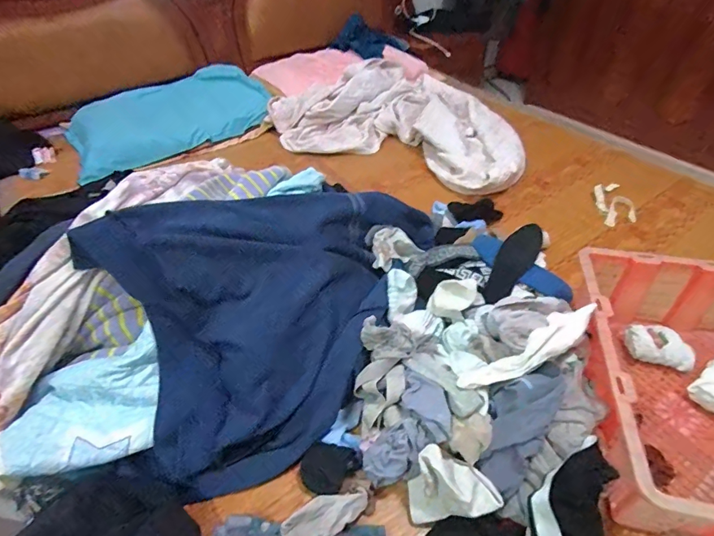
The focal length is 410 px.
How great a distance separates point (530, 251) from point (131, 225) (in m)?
0.78

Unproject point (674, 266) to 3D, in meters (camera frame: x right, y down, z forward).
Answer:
(0.578, -0.002, 0.762)

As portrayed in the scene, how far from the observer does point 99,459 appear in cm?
57.3

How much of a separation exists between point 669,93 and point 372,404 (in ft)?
7.26

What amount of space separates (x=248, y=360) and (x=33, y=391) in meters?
0.32

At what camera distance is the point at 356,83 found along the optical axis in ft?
4.58

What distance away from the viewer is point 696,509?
46.9 centimetres

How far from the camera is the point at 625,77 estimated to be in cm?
204.8

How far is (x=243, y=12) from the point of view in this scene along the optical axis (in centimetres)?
165.0

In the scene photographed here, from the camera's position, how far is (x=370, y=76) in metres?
1.44

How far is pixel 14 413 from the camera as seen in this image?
23.17 inches

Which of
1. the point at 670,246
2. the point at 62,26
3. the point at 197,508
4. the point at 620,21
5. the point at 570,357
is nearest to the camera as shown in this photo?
the point at 197,508

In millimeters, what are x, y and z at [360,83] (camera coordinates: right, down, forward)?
(11, -628, 1405)

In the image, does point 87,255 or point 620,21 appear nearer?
point 87,255

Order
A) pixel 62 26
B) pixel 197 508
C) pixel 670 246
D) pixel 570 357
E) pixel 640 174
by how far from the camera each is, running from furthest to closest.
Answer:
pixel 62 26
pixel 640 174
pixel 670 246
pixel 570 357
pixel 197 508

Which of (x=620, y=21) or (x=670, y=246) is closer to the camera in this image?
(x=670, y=246)

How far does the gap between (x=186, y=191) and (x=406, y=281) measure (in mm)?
447

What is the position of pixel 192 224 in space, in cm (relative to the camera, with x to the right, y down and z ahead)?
(-26.1, -6.8, 64.7)

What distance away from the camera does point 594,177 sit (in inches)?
47.90

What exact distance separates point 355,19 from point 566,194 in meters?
1.21

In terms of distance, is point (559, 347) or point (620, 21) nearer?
point (559, 347)

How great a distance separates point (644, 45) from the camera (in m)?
1.96

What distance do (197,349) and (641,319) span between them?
0.85 meters
